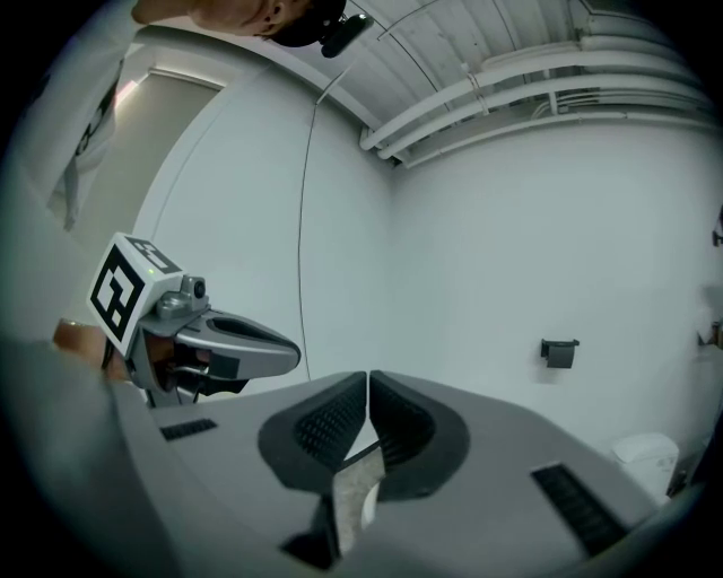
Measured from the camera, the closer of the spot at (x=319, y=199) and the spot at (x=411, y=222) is the spot at (x=319, y=199).
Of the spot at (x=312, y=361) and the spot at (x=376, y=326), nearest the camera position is the spot at (x=312, y=361).
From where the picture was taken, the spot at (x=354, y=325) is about 1.072 m away.
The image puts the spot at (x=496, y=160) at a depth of 0.835 m.
